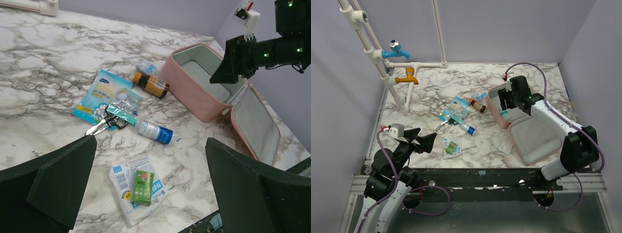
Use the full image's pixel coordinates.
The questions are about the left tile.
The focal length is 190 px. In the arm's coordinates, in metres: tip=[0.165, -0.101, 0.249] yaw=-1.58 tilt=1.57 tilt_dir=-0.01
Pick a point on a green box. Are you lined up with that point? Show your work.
Green box: pixel (142, 185)
Where the gripper would land if lowered vertically: (99, 214)
Offset right in the image: about 0.064 m
Offset up in the image: about 0.047 m
Image right, in the arm's axes = (cos(yaw), sin(yaw)) = (cos(-1.58), sin(-1.58)) = (-0.009, -1.000)
Image up, in the arm's axes = (-sin(yaw), cos(yaw)) = (1.000, -0.009)
Move = offset right * image right + offset up * image up = 0.064 * (-0.009, -1.000) + 0.047 * (1.000, -0.009) = (0.046, -0.064) m
Target = tip + move = (0.165, -0.101) + (0.046, -0.064) = (0.211, -0.165) m
Distance to move = sqrt(0.046^2 + (-0.064)^2) = 0.079 m
Lined up (within 0.02 m)? 0.079 >= 0.02, so no
